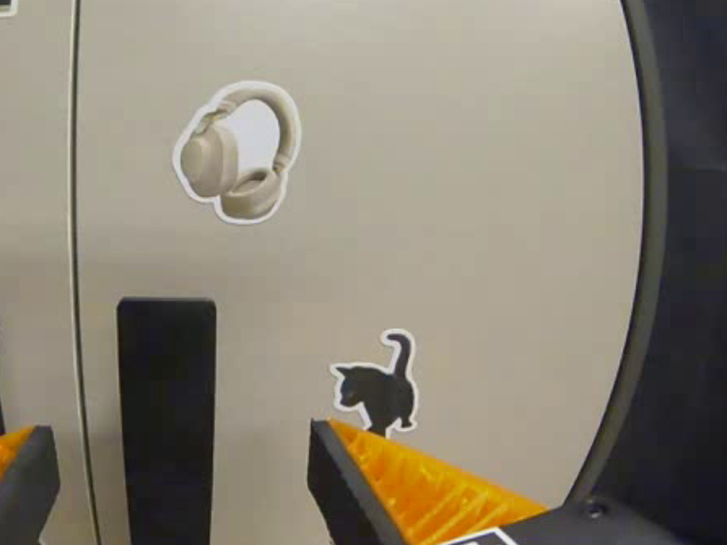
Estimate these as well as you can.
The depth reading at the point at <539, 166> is 0.219m.
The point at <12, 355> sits 0.147m from the camera.
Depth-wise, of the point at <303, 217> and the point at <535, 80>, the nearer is the point at <303, 217>.
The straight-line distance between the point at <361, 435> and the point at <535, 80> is 0.192m.
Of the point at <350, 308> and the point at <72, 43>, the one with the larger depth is the point at <350, 308>.
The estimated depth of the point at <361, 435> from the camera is 0.141m.
